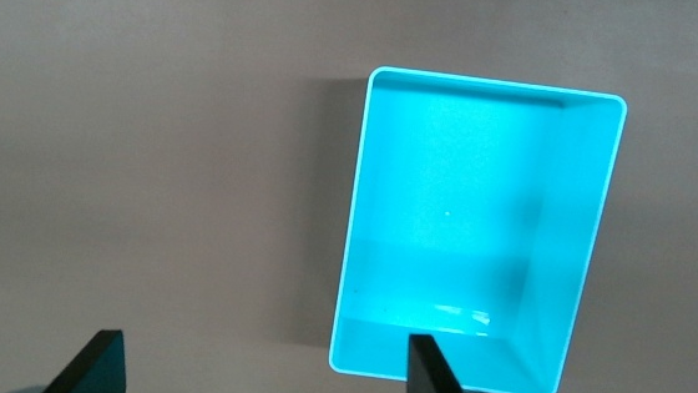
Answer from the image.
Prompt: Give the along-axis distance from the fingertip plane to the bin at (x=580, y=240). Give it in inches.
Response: Around 11.3 inches.

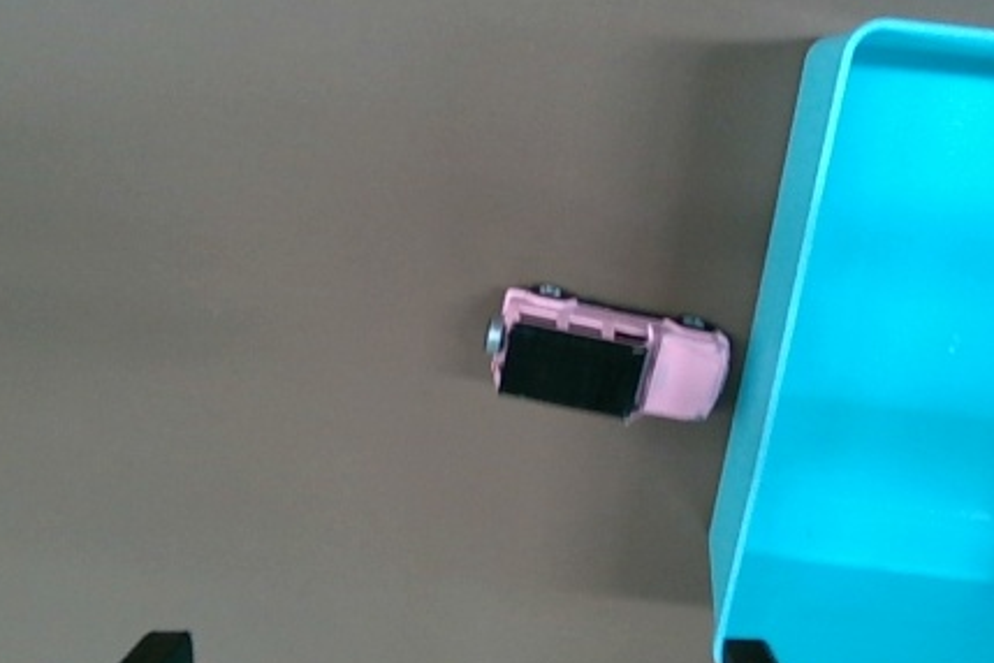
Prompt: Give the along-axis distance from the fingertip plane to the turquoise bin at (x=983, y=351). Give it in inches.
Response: Around 11.1 inches.

